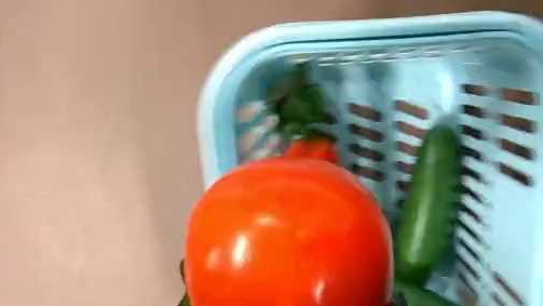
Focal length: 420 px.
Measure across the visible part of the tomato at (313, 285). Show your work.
Physical size ≈ 6.1 cm
Opposite edges: (186, 285), (391, 285)
Size in the image = 391 - 186 = 205 px
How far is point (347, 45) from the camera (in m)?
0.208
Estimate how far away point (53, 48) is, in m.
0.352
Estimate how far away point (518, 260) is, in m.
0.273
